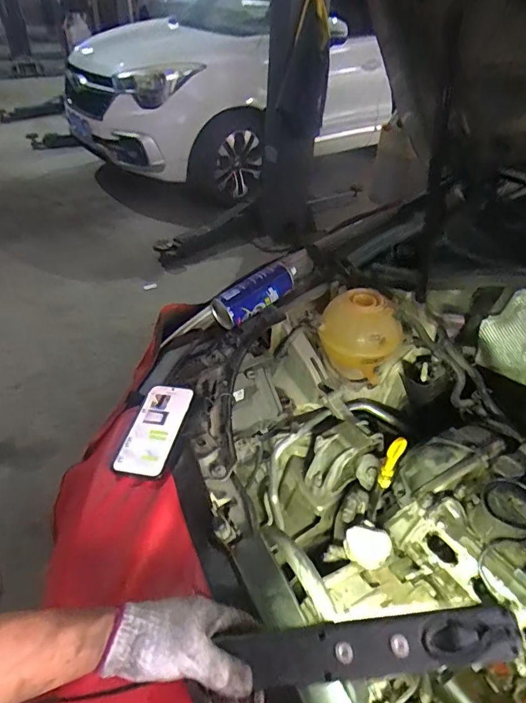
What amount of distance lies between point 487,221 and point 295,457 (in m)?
0.69

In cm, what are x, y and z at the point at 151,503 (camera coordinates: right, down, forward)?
(-14.5, 19.7, 60.6)

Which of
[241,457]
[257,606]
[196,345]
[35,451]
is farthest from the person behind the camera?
[35,451]

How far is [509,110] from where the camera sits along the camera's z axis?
2.804ft

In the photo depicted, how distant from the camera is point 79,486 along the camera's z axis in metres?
0.67

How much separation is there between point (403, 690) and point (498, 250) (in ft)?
2.97

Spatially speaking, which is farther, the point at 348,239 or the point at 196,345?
the point at 348,239

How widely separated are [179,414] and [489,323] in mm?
597

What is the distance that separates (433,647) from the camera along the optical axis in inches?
16.54

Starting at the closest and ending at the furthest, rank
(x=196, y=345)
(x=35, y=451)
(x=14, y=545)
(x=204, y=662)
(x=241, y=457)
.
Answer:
(x=204, y=662) → (x=241, y=457) → (x=196, y=345) → (x=14, y=545) → (x=35, y=451)

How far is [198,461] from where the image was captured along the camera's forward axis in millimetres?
669

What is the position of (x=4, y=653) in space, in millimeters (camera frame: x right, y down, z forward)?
(-201, 235, 362)

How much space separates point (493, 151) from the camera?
0.95 m

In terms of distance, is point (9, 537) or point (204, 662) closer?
point (204, 662)

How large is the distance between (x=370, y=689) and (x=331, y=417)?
1.460ft

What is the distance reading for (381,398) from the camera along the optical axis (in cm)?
100.7

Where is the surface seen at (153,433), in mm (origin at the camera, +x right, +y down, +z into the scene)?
(-161, 120, 686)

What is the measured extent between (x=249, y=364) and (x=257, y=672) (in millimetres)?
498

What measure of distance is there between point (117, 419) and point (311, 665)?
450 mm

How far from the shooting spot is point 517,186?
1011 millimetres

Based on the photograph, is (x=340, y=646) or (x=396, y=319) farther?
(x=396, y=319)

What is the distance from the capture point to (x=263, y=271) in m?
0.92

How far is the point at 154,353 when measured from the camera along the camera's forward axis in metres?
0.86
